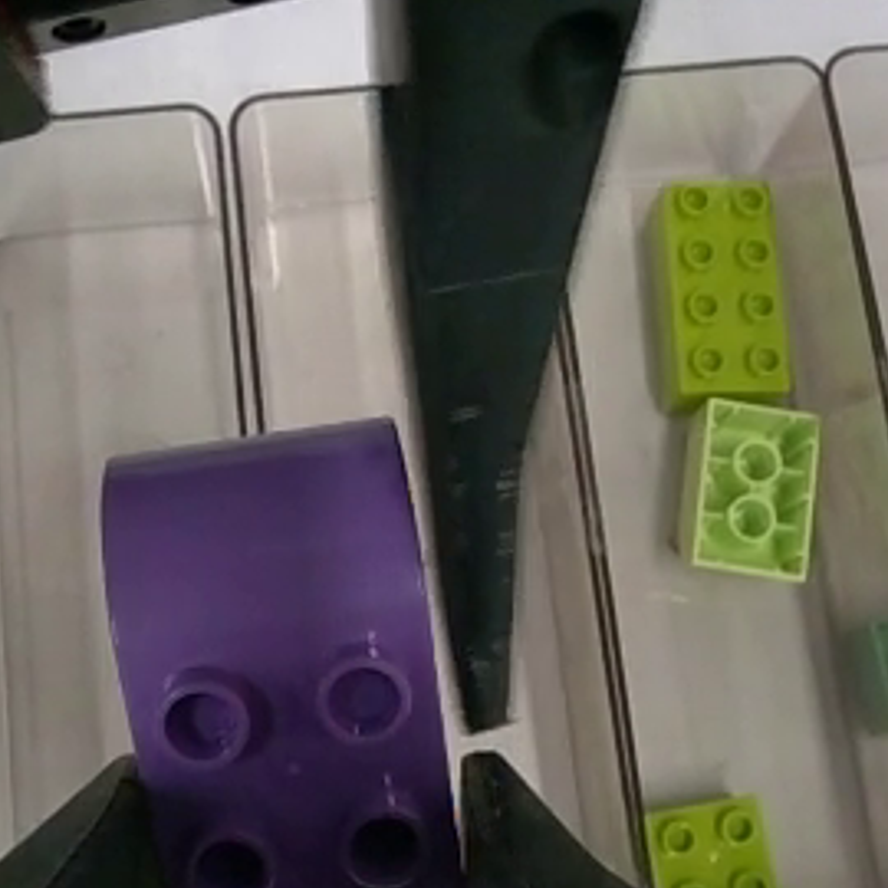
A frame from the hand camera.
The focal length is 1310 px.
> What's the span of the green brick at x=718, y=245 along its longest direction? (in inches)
Probably 2.5 inches.
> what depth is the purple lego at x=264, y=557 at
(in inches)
It's 5.0 inches away.
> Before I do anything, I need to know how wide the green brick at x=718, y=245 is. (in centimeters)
Close to 3.4 centimeters.
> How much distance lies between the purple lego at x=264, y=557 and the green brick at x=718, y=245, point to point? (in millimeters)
Roughly 280 millimeters in a straight line.
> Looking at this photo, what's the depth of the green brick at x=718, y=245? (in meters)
That's 0.366 meters.
